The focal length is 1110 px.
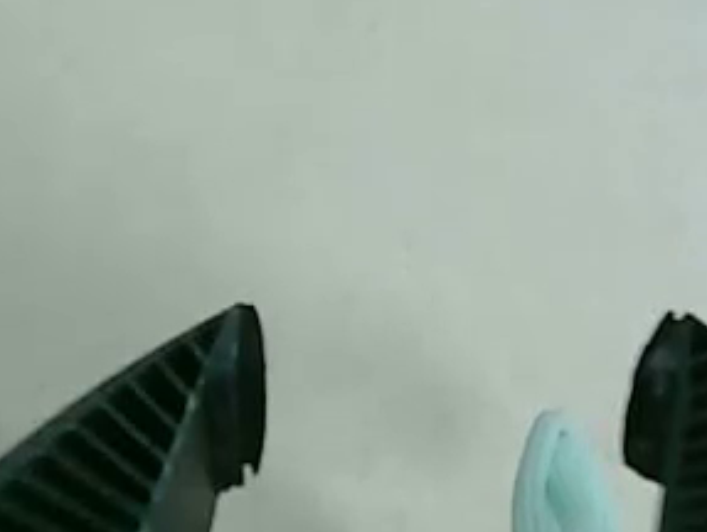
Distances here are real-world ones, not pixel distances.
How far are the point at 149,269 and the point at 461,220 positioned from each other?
0.082m

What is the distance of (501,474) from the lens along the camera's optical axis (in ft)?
0.904

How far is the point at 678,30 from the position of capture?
293 mm

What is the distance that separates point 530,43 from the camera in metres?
0.295

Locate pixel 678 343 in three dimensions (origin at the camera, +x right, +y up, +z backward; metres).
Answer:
(0.035, -0.008, -0.122)

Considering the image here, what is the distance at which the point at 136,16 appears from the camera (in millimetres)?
303

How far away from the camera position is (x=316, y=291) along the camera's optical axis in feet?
0.938

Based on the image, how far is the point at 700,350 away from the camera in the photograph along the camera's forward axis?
0.120 meters

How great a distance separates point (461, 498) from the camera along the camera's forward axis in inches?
10.83

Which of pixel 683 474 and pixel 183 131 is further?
pixel 183 131

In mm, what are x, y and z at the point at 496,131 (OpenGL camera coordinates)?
(38, 35, -291)

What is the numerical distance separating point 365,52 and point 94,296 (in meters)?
0.097

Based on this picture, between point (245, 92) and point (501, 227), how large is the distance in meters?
0.078

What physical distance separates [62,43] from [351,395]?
0.125 m

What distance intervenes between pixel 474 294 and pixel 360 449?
0.158 feet

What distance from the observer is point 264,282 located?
287mm

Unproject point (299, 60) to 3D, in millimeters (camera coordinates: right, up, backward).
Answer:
(-15, 56, -298)

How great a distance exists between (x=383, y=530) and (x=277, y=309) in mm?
60

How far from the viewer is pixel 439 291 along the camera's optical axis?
284 millimetres

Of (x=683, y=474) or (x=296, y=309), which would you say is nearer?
(x=683, y=474)
